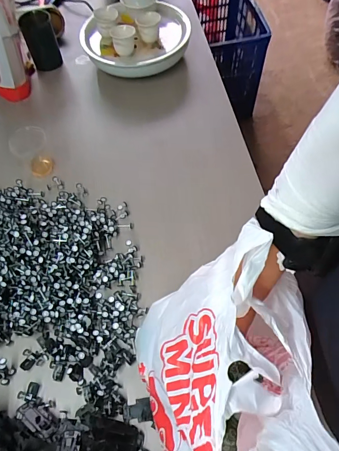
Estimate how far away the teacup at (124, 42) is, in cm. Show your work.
Edge pixels: (123, 24), (123, 56)
Physical size ≈ 7.1 cm
Apparent size = 56 - 24 = 32 px
Focal length ≈ 340 px
Distance = focal length · physical size / apparent size = 340 · 7.1 / 32 = 75.4 cm
